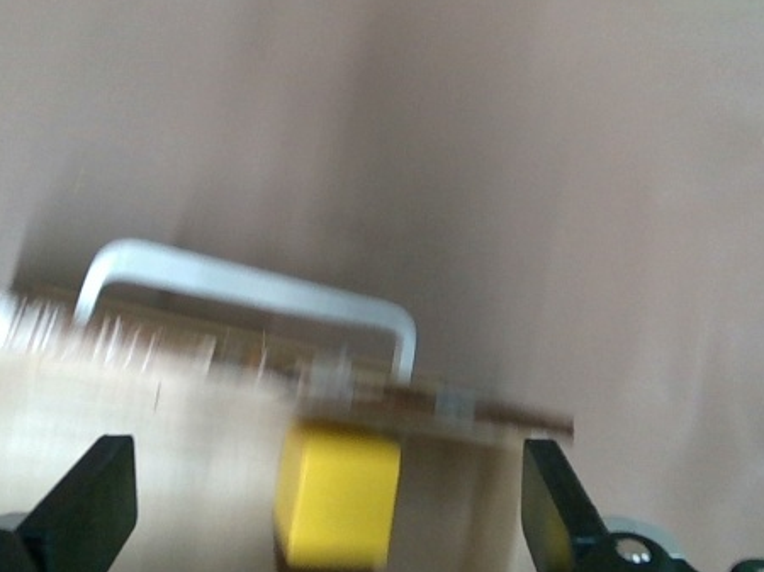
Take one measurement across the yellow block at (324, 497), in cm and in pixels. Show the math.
Physical size ≈ 6.7 cm
Edge pixels: (277, 491), (395, 508)
Size in pixels = √((395 − 277)² + (508 − 491)²) = 119 px
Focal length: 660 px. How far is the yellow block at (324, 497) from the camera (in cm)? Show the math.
Depth = focal length × physical size ÷ size in pixels = 660 × 6.7 ÷ 119 = 37.2 cm
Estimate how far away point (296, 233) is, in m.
0.489
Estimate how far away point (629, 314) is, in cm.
56.9
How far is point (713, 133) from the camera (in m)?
0.609
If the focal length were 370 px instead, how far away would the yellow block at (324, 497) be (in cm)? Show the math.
Depth = focal length × physical size ÷ size in pixels = 370 × 6.7 ÷ 119 = 20.8 cm
